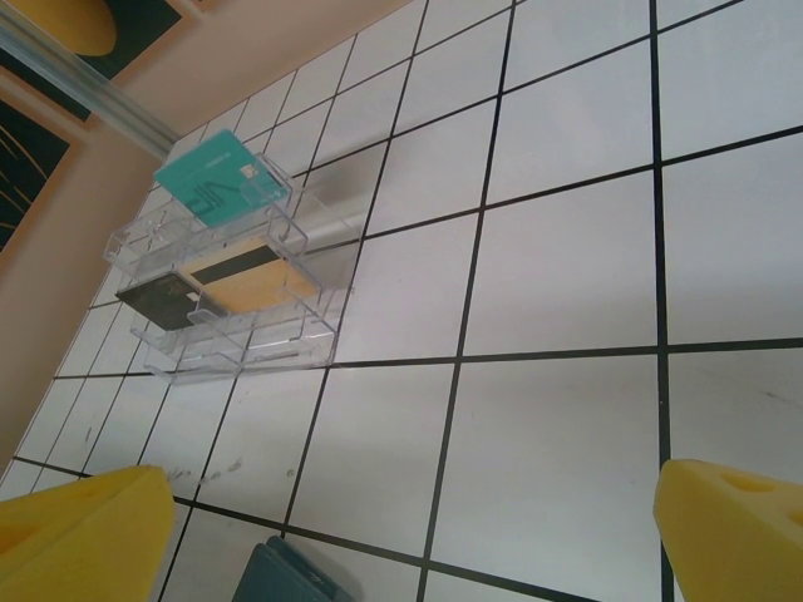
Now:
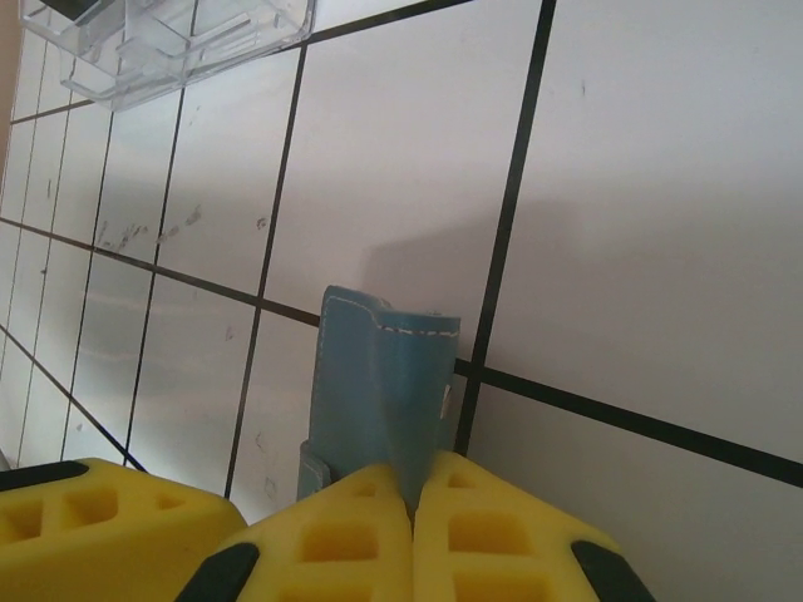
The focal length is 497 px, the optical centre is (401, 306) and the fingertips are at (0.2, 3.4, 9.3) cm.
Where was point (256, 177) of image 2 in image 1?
[287, 442]
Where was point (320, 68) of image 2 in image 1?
[337, 383]
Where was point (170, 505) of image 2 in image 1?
out of view
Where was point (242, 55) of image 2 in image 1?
[285, 367]
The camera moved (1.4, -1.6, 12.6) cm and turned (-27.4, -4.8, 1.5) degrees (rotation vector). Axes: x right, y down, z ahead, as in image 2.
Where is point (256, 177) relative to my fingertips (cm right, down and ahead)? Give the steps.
Match in image 1: (287, 442)
Lens distortion: small
Without the rotation = (287, 442) rotated by (27.4, 4.8, -1.5) degrees = (333, 201)
Disparity in x = 333 - 256 = 77 px
Pixels from centre = 333 - 401 = -68 px
Depth = (focal length * move right - pixels from centre * move ahead) / disparity = (497 * 1.4 - (-68) * 12.6) / 77 = (695.8 - (-856.8)) / 77 = 1552.6 / 77 = 20.2 cm
Right of the camera = (x - centre x) * depth / focal length = (256 - 401) * 20.2 / 497 = -5.9 cm
Down from the camera = (y - centre y) * depth / focal length = (177 - 306) * 20.2 / 497 = -5.2 cm
Offset = (right, down, depth) - fingertips = (-5.9, -5.2, 20.2) - (0.2, 3.4, 9.3) = (-6.1, -8.6, 10.9) cm
Between the fingers? no
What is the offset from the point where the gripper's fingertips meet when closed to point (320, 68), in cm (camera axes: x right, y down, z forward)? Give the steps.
Match in image 1: (337, 383)
Lens distortion: small
Without the rotation = (337, 383) rotated by (27.4, 4.8, -1.5) degrees = (377, 140)
Disparity in y = 140 - 68 = 72 px
Pixels from centre = 140 - 306 = -166 px
Depth = (focal length * move down - pixels from centre * move ahead) / disparity = (497 * (-1.6) - (-166) * 12.6) / 72 = (-795.2 - (-2091.6)) / 72 = 1296.4 / 72 = 18.0 cm
Right of the camera = (x - centre x) * depth / focal length = (320 - 401) * 18.0 / 497 = -2.9 cm
Down from the camera = (y - centre y) * depth / focal length = (68 - 306) * 18.0 / 497 = -8.6 cm
Offset = (right, down, depth) - fingertips = (-2.9, -8.6, 18.0) - (0.2, 3.4, 9.3) = (-3.1, -12.0, 8.7) cm
Between the fingers? no
